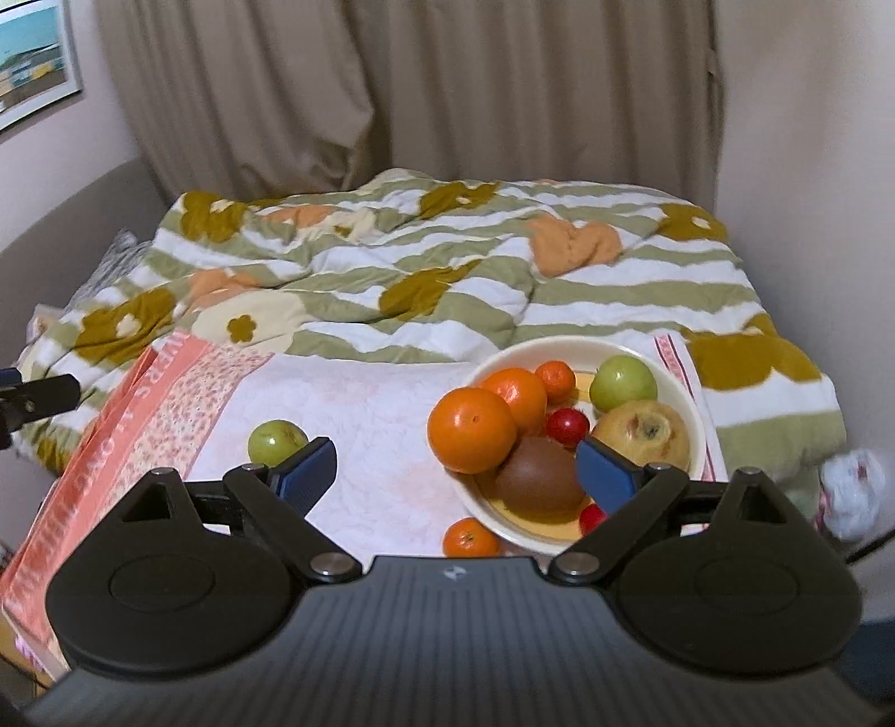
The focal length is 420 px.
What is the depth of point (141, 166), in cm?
125.6
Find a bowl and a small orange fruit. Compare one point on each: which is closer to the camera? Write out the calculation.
Bowl: at (585, 354), depth ~ 36.1 cm
Small orange fruit: at (470, 428), depth ~ 25.9 cm
Depths: 25.9 < 36.1
Closer: small orange fruit
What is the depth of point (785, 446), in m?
0.384
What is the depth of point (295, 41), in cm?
98.1
